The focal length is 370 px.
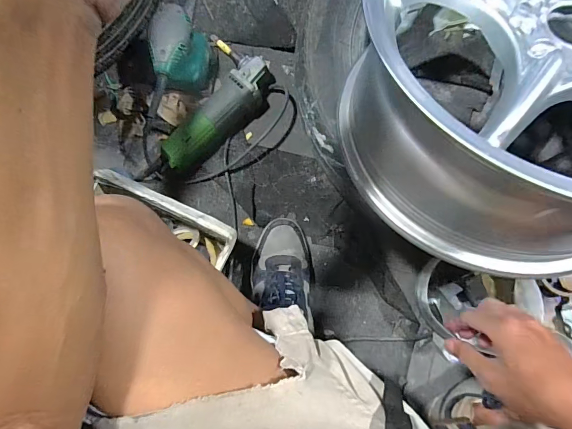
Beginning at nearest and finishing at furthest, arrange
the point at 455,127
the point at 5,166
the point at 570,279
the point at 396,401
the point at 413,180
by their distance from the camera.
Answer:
the point at 5,166 → the point at 455,127 → the point at 396,401 → the point at 413,180 → the point at 570,279

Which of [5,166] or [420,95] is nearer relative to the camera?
[5,166]

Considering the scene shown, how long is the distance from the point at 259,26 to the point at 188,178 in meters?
0.326

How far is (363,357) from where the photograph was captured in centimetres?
64.2

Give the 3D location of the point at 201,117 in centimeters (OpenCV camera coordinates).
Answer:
(-14.8, -16.9, 64.4)

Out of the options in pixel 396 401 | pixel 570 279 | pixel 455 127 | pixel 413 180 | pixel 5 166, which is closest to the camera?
pixel 5 166

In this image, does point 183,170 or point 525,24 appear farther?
point 183,170

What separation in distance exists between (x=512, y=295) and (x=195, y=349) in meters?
0.549

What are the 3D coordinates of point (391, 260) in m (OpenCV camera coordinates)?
(0.184, 0.080, 0.649)

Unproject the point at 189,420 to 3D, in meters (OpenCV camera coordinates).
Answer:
(-0.068, 0.146, 0.259)

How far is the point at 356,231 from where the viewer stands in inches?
26.09

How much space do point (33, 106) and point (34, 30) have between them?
0.031 m

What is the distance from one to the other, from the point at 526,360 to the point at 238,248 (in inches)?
18.79

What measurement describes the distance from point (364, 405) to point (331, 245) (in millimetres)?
354

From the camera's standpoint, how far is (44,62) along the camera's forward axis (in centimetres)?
15.7

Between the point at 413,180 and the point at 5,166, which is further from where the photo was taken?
the point at 413,180

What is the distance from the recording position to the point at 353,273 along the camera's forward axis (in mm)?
662

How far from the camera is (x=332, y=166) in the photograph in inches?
22.07

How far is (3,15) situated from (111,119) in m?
0.670

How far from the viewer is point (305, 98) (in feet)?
1.795

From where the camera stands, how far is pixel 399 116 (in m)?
0.382

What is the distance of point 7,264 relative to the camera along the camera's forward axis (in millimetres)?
172

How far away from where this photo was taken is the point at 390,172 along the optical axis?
42.9cm
